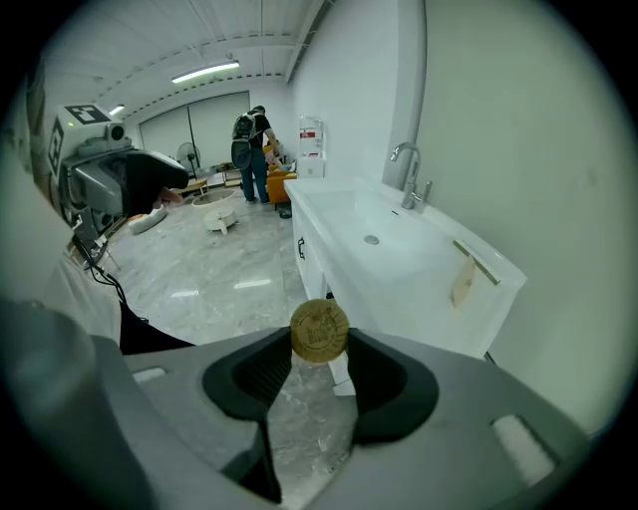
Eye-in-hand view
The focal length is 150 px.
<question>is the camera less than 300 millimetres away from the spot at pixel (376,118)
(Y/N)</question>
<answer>N</answer>
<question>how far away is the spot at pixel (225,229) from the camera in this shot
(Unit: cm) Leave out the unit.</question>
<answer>167.4</answer>
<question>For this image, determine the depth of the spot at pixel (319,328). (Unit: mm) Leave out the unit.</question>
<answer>104</answer>
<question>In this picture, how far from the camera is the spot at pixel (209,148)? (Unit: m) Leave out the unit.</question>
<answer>3.072</answer>
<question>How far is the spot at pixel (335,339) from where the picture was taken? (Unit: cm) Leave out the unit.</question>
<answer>10.1</answer>
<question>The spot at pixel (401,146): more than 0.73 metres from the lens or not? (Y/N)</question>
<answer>N</answer>
